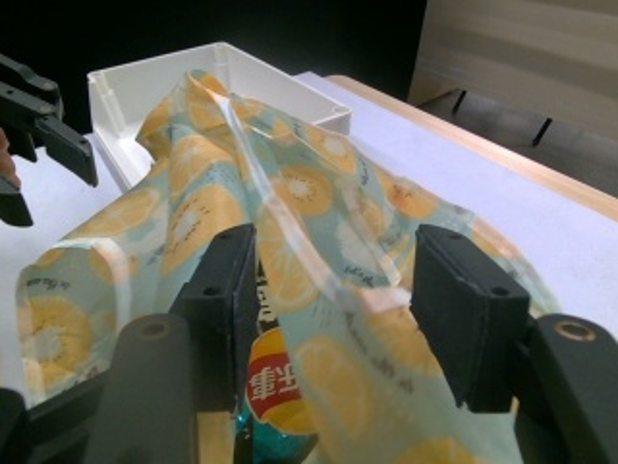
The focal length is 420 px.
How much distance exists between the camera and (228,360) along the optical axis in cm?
7.3

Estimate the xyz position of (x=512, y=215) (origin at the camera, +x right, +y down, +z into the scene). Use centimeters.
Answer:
(19.6, -1.6, 40.7)

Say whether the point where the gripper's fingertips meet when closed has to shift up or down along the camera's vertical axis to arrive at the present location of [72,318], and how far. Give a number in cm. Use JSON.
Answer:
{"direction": "down", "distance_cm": 3.7}

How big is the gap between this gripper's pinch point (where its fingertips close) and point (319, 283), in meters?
0.017

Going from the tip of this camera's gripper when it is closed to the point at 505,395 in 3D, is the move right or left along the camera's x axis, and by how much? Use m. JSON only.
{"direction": "right", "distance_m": 0.029}

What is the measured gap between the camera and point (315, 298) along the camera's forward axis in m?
0.125

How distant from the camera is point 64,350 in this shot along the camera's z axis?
0.676 ft

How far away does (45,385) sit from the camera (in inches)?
7.86

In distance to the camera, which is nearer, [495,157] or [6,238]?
[6,238]

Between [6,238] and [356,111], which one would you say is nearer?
[6,238]

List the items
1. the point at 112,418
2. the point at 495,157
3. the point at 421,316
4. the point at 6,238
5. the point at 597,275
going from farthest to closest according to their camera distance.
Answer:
the point at 495,157 → the point at 6,238 → the point at 597,275 → the point at 421,316 → the point at 112,418

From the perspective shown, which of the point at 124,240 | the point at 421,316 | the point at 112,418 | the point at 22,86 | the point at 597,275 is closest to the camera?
the point at 112,418

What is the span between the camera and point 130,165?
494 mm

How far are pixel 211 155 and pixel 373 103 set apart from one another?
0.495 metres

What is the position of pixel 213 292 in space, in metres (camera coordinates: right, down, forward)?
(-0.017, 0.011, 0.074)

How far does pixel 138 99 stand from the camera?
561 millimetres

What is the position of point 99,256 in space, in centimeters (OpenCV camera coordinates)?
(-9.5, 1.1, 18.7)

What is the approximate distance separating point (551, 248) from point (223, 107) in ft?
1.033

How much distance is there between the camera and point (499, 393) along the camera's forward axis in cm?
7.5

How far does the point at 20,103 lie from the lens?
0.720 feet

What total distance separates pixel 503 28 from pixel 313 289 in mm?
1601

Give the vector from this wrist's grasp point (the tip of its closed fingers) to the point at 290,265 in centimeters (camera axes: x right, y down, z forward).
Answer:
(-1.2, 0.5, 2.6)

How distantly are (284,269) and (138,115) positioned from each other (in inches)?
20.34

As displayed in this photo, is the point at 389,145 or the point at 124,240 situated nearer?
the point at 124,240

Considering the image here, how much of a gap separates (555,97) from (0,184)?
1.595 m

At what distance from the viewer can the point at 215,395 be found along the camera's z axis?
0.246 feet

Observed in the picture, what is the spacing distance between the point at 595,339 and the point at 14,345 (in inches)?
15.03
